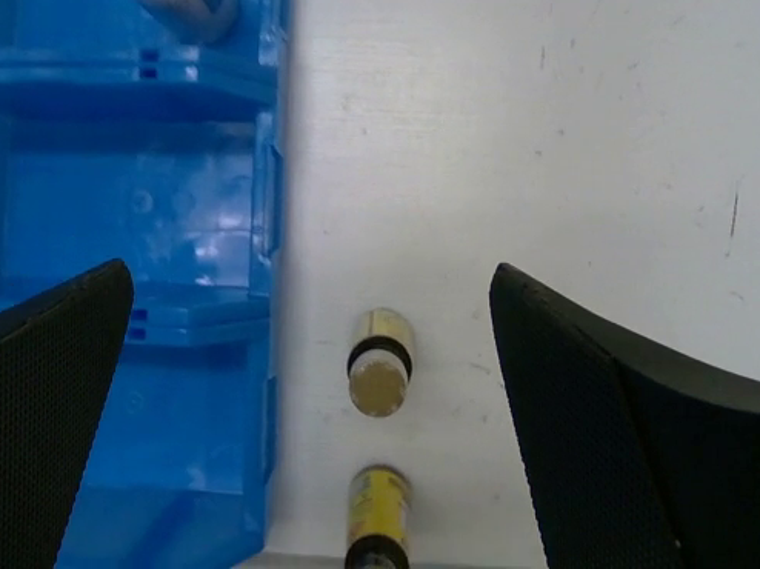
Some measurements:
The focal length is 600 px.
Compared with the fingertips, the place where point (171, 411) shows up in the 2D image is lower.
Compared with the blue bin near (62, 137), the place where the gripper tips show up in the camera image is lower.
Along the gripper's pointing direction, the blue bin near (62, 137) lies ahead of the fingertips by 0.26 m.
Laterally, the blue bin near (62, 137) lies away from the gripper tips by 0.21 m left.
